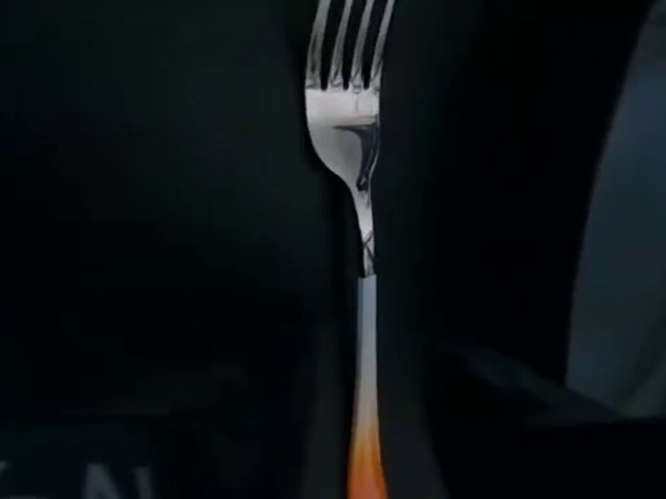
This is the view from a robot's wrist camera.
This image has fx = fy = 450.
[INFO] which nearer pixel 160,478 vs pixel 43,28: Pixel 160,478
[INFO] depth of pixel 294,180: 0.102 m
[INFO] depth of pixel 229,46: 0.092 m
